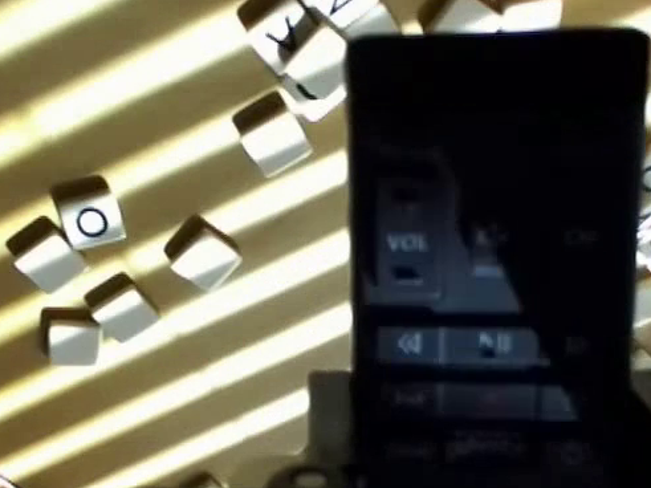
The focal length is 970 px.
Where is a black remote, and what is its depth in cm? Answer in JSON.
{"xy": [492, 117], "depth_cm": 14.0}
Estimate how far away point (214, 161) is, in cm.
33.2
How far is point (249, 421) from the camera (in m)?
0.40
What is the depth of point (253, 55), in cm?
31.2
